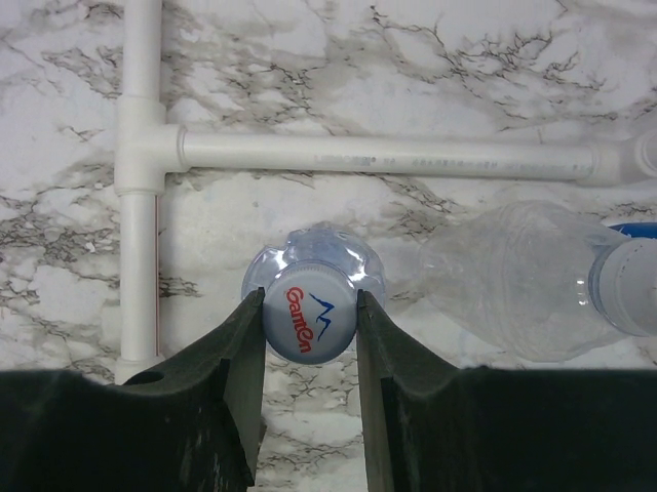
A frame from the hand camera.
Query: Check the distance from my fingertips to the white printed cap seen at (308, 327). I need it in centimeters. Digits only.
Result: 2.2
